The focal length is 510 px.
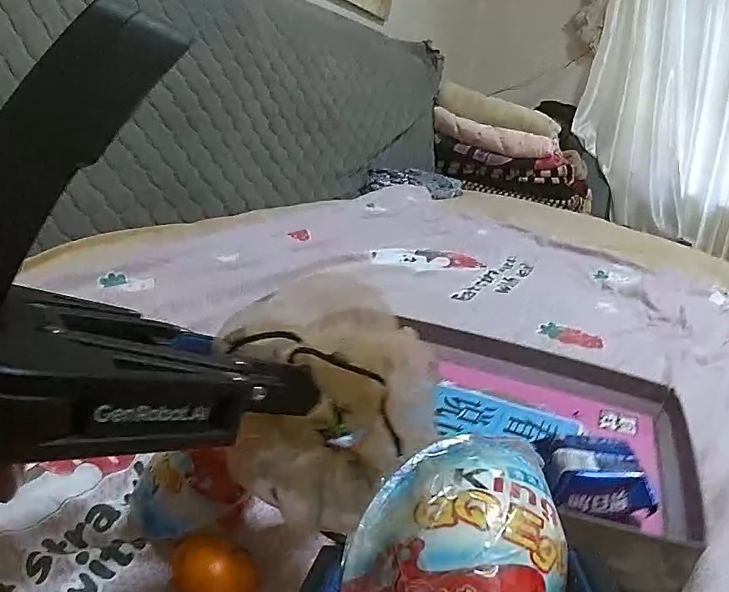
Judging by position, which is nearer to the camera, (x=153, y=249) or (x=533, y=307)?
(x=533, y=307)

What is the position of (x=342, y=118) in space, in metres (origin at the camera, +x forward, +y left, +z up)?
(1.423, 0.079, 0.515)

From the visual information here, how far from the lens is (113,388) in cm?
9.8

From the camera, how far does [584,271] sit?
2.620 ft

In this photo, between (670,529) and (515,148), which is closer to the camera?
(670,529)

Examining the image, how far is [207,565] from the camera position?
18.6 cm

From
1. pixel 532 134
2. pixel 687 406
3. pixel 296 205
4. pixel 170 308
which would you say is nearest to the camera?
pixel 687 406

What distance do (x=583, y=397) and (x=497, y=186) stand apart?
1751 mm

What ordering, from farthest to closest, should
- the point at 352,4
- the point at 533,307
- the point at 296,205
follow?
the point at 352,4, the point at 296,205, the point at 533,307

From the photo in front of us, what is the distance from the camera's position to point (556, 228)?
125.7 cm

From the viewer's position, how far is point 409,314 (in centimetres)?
55.5

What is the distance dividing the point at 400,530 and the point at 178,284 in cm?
54.0

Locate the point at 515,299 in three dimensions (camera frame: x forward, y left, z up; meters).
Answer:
(0.630, -0.188, -0.002)

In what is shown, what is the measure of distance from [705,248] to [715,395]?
97.44 inches

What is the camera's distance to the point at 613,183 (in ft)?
8.26

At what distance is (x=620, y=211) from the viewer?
2.53m

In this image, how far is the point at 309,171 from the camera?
4.329 ft

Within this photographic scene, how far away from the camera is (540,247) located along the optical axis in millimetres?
936

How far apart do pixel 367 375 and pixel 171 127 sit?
90.8cm

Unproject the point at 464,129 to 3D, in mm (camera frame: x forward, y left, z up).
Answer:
(1986, -370, 689)

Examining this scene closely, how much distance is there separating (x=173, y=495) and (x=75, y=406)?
0.14 metres

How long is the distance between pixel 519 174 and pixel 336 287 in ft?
6.33

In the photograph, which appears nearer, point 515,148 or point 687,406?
point 687,406
